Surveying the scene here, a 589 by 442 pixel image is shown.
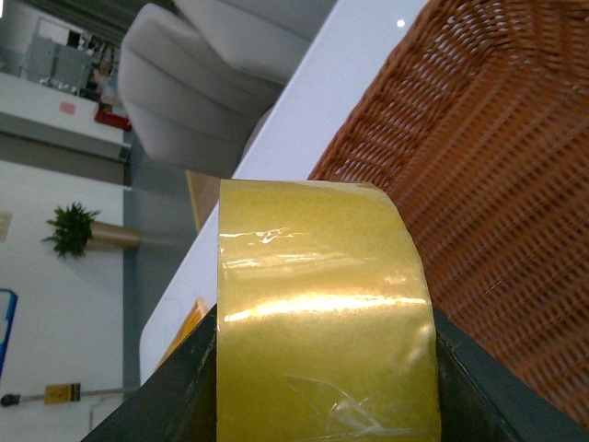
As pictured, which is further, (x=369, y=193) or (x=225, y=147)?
(x=225, y=147)

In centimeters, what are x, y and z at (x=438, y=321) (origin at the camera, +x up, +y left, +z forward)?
(-2.3, -3.4, 8.6)

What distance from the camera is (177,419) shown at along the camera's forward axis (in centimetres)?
5.9

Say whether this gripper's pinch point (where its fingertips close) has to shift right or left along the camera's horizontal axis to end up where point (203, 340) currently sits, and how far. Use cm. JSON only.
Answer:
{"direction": "left", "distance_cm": 2.7}

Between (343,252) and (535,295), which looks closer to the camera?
(343,252)

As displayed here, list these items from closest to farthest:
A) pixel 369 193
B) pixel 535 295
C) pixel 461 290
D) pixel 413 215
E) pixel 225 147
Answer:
pixel 369 193 < pixel 535 295 < pixel 461 290 < pixel 413 215 < pixel 225 147

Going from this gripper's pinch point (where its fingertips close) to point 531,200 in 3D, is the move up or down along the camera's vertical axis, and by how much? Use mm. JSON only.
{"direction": "up", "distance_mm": 39}

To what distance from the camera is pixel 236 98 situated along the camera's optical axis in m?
1.174

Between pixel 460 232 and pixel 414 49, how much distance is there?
0.146m

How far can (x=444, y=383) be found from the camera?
80mm

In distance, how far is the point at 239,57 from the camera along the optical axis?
2.463 ft

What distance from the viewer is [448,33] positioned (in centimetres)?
27.4

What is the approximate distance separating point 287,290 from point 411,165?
28.0cm

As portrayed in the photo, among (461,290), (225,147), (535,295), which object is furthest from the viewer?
(225,147)

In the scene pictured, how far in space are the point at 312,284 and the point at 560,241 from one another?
0.718 feet

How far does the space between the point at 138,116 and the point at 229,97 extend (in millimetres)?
299

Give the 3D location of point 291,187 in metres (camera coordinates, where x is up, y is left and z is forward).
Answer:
(0.011, 0.001, 0.107)

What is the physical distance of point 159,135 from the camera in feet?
3.927

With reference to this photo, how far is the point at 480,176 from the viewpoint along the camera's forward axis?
0.275 meters

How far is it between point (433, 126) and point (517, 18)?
0.095 m

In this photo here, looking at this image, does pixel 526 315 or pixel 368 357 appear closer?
pixel 368 357

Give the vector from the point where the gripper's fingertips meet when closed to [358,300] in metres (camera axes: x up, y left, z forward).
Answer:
(0.006, -0.006, -0.019)

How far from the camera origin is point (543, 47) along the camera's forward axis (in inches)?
9.52

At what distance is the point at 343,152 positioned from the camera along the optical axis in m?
0.336

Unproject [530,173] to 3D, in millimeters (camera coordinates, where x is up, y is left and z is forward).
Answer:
(35, -162, 249)

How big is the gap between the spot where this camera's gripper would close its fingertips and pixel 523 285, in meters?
0.201

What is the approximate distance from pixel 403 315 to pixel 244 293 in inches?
1.40
